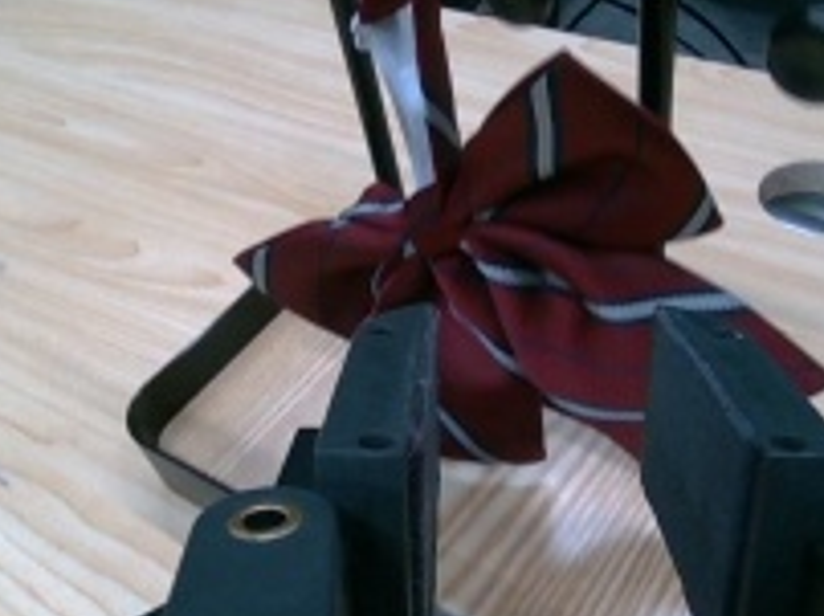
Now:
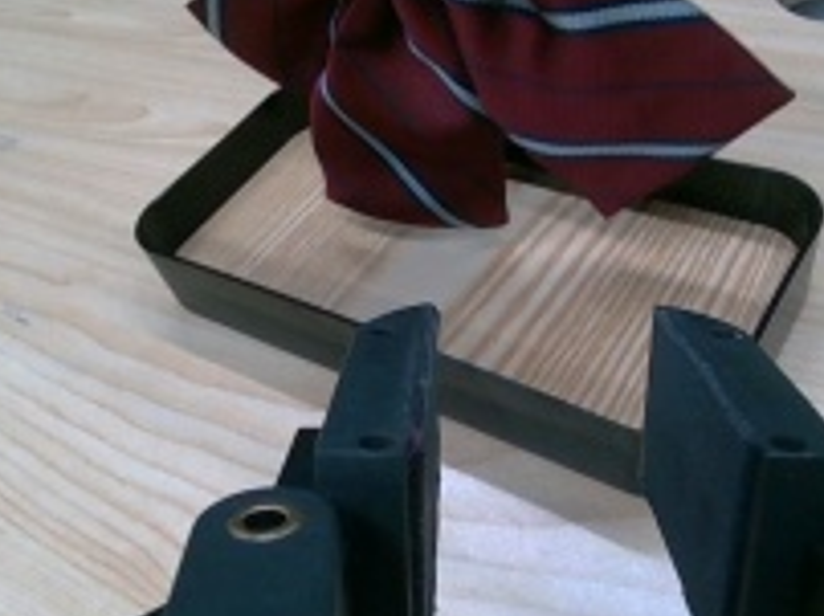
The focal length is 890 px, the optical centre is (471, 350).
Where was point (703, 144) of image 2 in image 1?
hidden
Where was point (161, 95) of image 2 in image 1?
[154, 232]
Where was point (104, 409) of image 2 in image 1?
[82, 597]
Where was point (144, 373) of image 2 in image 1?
[125, 558]
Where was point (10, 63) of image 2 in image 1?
[1, 172]
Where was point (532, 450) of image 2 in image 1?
out of view
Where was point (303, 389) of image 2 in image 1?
hidden
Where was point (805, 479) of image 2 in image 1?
on the gripper
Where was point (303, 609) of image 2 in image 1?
on the gripper
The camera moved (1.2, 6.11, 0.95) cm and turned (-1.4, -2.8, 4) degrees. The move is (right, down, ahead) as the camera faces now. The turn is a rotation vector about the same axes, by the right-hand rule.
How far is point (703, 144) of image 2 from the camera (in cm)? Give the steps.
Match in image 1: hidden, so can't triangulate
Estimated depth: about 22.7 cm
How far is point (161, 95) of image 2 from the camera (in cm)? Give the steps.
Match in image 1: (154, 232)
Lens distortion: small
With the camera's turn undone = (154, 232) rotated by (1.4, 2.8, -4) degrees = (193, 233)
Parallax in y = 233 - 95 = 138 px
Pixels from centre = 233 - 350 = -117 px
Depth = (focal length * move down - pixels from centre * move ahead) / parallax = (890 * 6.11 - (-117) * 0.95) / 138 = (5437.9 - (-111.15)) / 138 = 5549.05 / 138 = 40.2 cm
